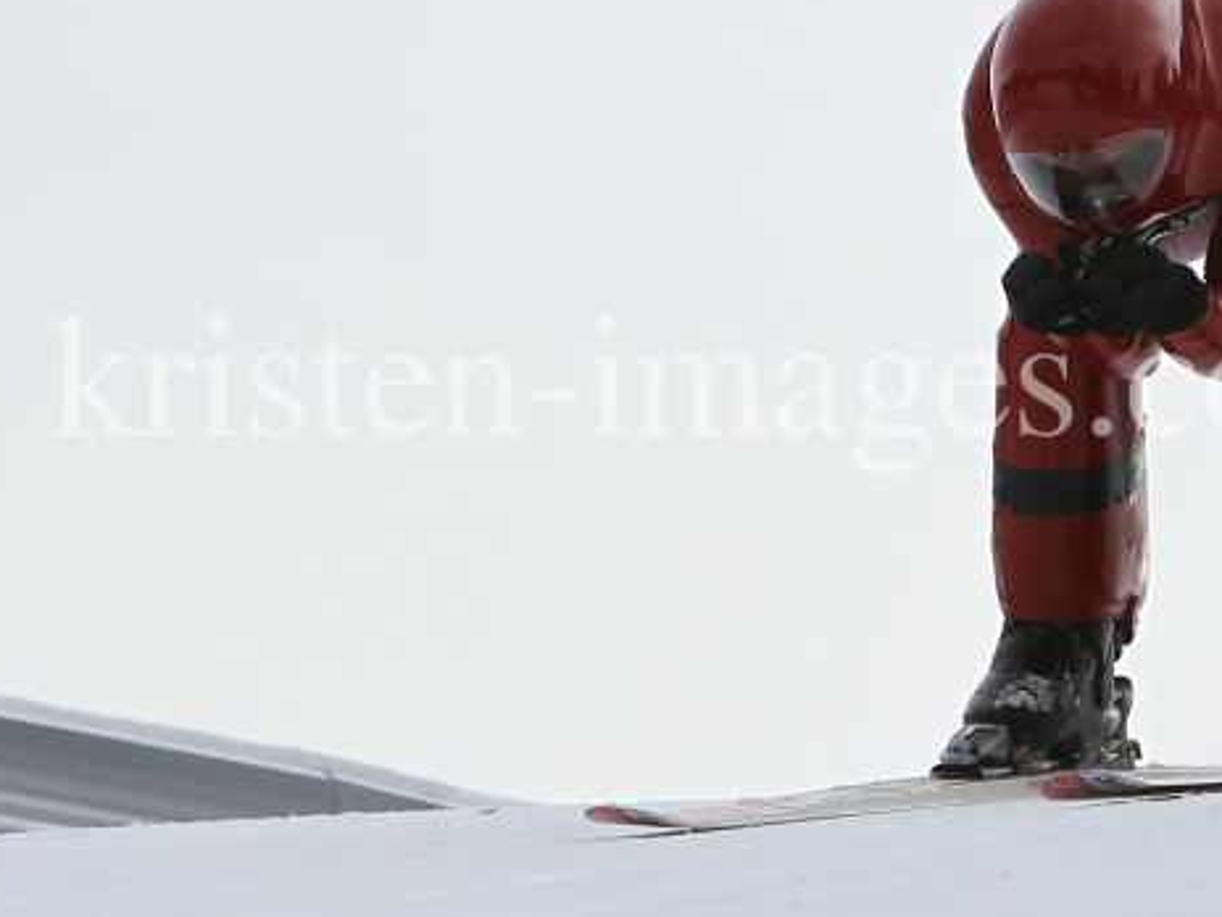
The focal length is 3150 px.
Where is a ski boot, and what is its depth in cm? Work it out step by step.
Pixel: (1046, 704)
Edges: (933, 770), (1115, 662)
Size in the image = √((1115 - 933)² + (770 - 662)²) = 212 px
Physical size ≈ 28.3 cm
Distance = focal length × physical size / size in the image = 3150 × 28.3 / 212 = 420.5 cm
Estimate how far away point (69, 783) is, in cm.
517.8
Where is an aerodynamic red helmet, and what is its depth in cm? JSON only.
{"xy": [1125, 90], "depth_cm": 367.7}
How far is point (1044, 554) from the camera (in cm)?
425.3
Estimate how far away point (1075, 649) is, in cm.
424.4
